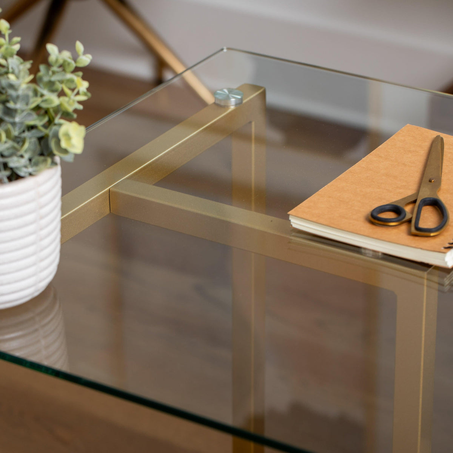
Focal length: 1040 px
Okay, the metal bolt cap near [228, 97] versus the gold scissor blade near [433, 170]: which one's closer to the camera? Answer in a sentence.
Of the gold scissor blade near [433, 170] and the metal bolt cap near [228, 97], the one nearer the lens is the gold scissor blade.
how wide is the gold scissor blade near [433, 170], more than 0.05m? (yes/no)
No.
